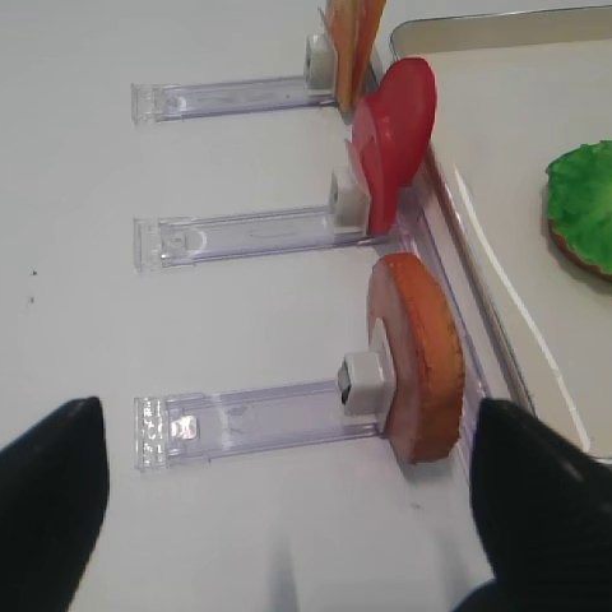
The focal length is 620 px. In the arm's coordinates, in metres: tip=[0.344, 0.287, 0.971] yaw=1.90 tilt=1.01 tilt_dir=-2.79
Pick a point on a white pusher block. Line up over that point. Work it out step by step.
White pusher block: at (362, 378)
Where the gripper would land: (304, 600)
Gap right in the picture ~ 0.031 m
Gap up in the picture ~ 0.085 m
Picture right, in the arm's axes = (cos(yaw), sin(yaw)) = (cos(1.90), sin(1.90)) = (-0.323, 0.946)
Picture up, in the arm's axes = (-sin(yaw), cos(yaw)) = (-0.946, -0.323)
Move = gap right * picture right + gap up * picture up = 0.031 * (-0.323, 0.946) + 0.085 * (-0.946, -0.323) = (-0.090, 0.002) m
Target = tip + move = (0.344, 0.287) + (-0.090, 0.002) = (0.254, 0.289) m
Length of the move = sqrt((-0.090)**2 + 0.002**2) = 0.090 m
Lined up already (within 0.02 m)? 0.090 >= 0.02, so no
